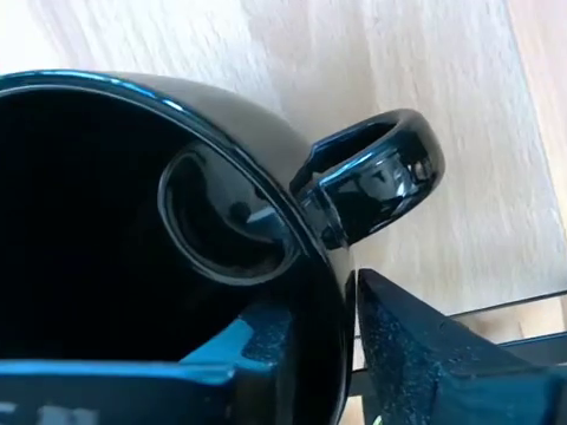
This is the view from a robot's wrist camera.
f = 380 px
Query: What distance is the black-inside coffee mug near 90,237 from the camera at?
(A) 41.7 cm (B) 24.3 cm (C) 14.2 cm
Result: C
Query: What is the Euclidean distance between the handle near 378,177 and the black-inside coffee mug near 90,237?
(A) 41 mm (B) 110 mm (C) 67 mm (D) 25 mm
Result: B
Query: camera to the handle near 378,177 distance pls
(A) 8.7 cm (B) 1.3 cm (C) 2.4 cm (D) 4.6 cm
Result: A
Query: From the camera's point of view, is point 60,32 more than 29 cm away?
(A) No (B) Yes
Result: A
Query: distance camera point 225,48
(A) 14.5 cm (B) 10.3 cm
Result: A
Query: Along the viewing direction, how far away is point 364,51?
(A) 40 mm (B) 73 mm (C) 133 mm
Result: C
